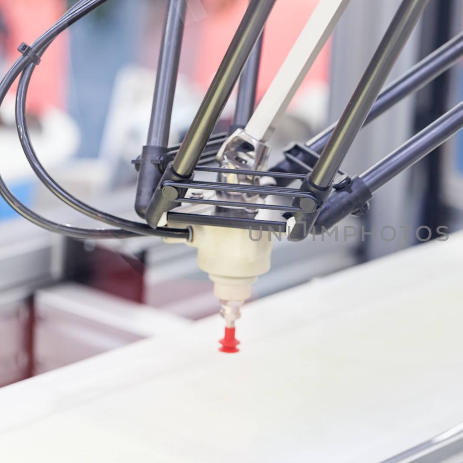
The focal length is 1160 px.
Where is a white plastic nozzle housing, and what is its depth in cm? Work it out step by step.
Location: (232, 259)
Edges: (193, 225), (255, 282)
Span in the image = √((255 - 193)² + (282 - 225)²) = 84 px
Actual span ≈ 9.5 cm
Distance from the camera = focal length · actual span / span in the image = 1160 · 9.5 / 84 = 131.2 cm
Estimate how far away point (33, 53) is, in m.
1.27
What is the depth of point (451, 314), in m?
1.67
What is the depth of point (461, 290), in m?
1.73
